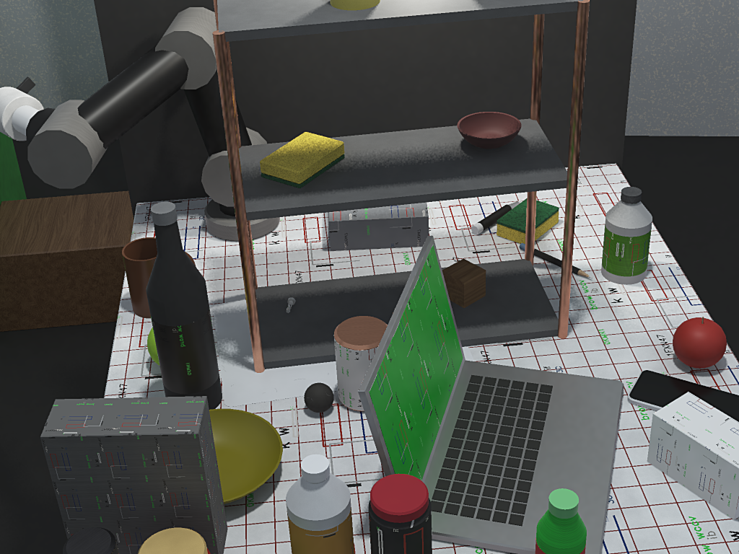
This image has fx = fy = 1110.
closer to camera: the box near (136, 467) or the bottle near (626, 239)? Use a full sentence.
Of the two, the box near (136, 467) and the bottle near (626, 239), the one nearest the camera is the box.
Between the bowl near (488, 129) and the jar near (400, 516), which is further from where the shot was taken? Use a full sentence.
Between the jar near (400, 516) and the bowl near (488, 129), the object deeper in the scene is the bowl.
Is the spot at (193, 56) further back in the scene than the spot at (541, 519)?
Yes.
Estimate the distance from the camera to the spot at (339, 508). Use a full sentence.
The distance from the camera to the spot at (339, 508) is 1.18 meters.
